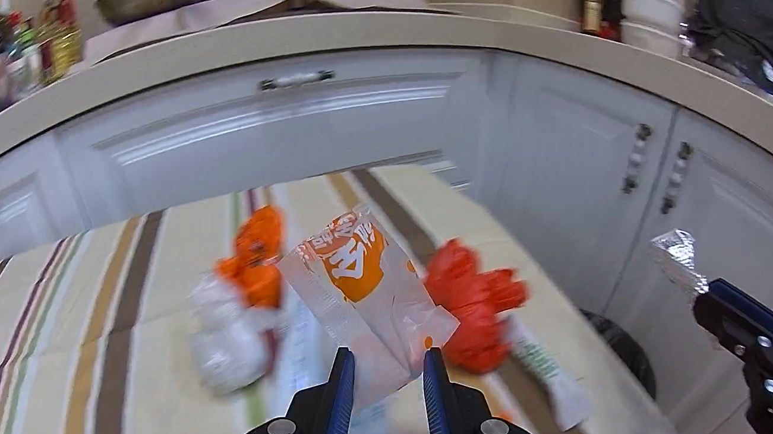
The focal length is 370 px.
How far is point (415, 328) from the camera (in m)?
0.127
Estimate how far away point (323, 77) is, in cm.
50.3
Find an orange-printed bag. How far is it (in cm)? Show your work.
Pixel: (351, 273)
Endpoints: (316, 234), (416, 376)
Size in the image = √((416 − 316)² + (376 − 234)²) = 174 px
Real size ≈ 5.9 cm
Distance = focal length × real size ÷ size in the image = 370 × 5.9 ÷ 174 = 12.5 cm
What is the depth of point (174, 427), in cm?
19.2
